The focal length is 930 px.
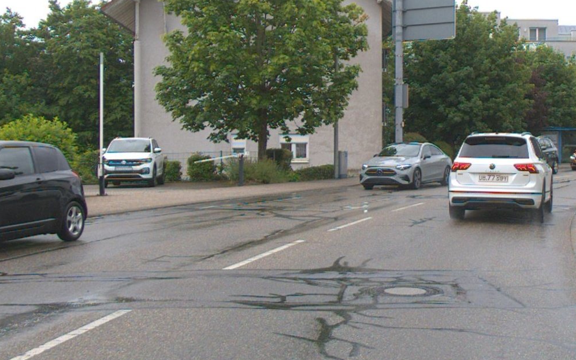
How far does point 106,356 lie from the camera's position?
6520 mm

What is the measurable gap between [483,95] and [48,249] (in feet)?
127

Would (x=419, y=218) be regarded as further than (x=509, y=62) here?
No

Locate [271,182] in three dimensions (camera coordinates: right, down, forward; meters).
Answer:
(-0.53, 0.09, 31.16)

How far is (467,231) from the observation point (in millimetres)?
15746

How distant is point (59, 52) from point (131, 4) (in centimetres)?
3241

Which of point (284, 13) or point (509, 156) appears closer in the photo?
point (509, 156)

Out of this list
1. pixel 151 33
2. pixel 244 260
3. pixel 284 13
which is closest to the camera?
pixel 244 260

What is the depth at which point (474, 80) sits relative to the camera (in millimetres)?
50177

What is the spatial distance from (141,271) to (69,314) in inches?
106

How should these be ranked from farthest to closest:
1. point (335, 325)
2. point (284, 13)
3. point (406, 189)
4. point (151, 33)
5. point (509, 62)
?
point (509, 62) > point (151, 33) > point (284, 13) > point (406, 189) > point (335, 325)

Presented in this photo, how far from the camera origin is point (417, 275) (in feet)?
34.8

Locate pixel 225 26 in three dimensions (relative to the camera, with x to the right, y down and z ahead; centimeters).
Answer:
(-211, -495, 3155)

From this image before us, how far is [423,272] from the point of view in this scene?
420 inches

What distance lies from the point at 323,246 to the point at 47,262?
3719mm

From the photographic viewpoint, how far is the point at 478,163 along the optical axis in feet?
55.3

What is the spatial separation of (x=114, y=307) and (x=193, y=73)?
23682mm

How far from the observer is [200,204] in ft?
75.3

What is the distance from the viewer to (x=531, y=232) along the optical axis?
15.5 metres

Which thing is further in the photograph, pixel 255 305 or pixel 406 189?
pixel 406 189

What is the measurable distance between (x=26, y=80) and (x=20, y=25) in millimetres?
5639

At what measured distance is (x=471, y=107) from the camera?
48.7m

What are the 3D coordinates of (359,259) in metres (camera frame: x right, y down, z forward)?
(0.92, 0.97, 12.03)
